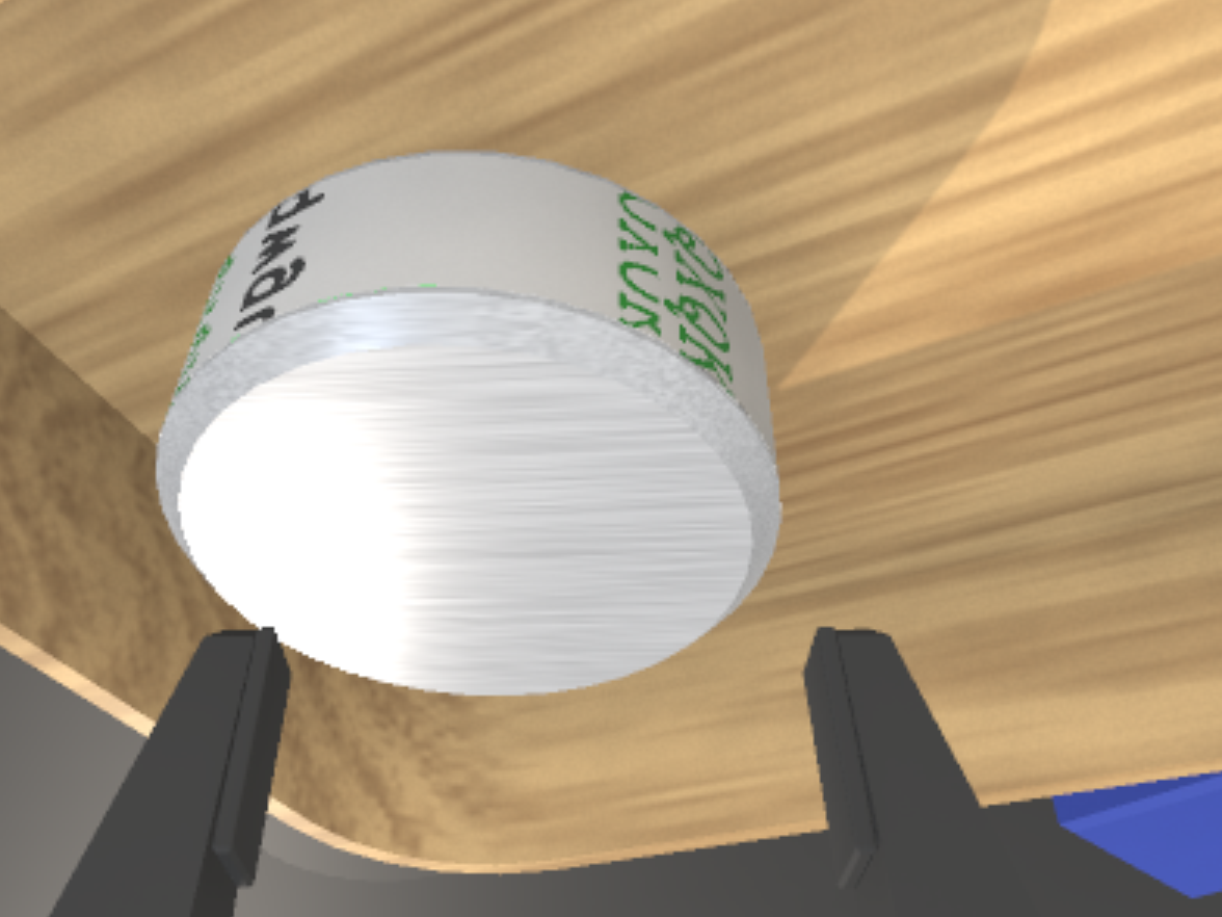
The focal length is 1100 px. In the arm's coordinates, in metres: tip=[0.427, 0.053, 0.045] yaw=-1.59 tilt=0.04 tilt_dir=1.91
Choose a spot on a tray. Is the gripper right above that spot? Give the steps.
Tray: at (837, 116)
Spot straight below the gripper: (551, 525)
Offset right in the picture ≈ 0.034 m
Offset up in the picture ≈ 0.038 m
Picture right, in the arm's axes = (cos(yaw), sin(yaw)) = (cos(-1.59), sin(-1.59)) = (-0.019, -1.000)
Picture up, in the arm's axes = (-sin(yaw), cos(yaw)) = (1.000, -0.019)
Move = offset right × picture right + offset up × picture up = 0.034 × (-0.019, -1.000) + 0.038 × (1.000, -0.019) = (0.037, -0.035) m
Target = tip + move = (0.427, 0.053) + (0.037, -0.035) = (0.464, 0.018) m
Length of the move = √(0.037² + (-0.035)²) = 0.051 m
Lined up (within 0.02 m)? 0.051 ≥ 0.02, so no
